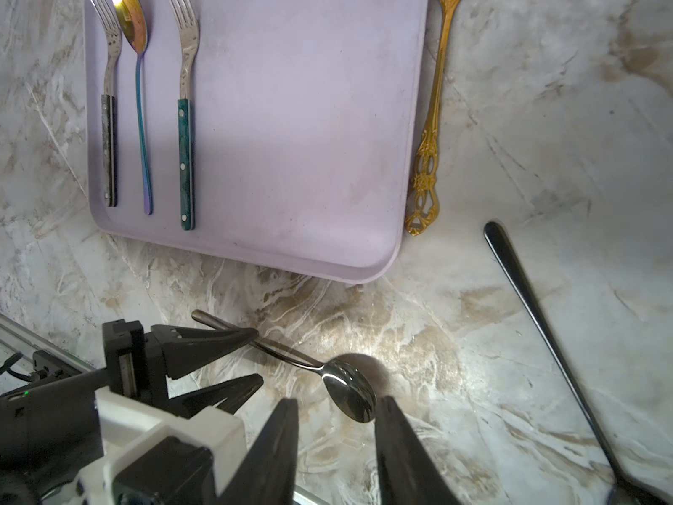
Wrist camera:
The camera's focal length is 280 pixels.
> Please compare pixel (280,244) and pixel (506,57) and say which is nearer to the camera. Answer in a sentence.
Pixel (506,57) is the nearer one.
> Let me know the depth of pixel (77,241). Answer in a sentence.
Its depth is about 0.387 metres.
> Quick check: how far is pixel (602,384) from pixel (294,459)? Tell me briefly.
About 0.181 metres.
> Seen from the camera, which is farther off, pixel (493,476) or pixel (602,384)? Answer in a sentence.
Pixel (493,476) is farther.
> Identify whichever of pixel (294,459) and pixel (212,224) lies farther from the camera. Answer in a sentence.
Pixel (212,224) is deeper.
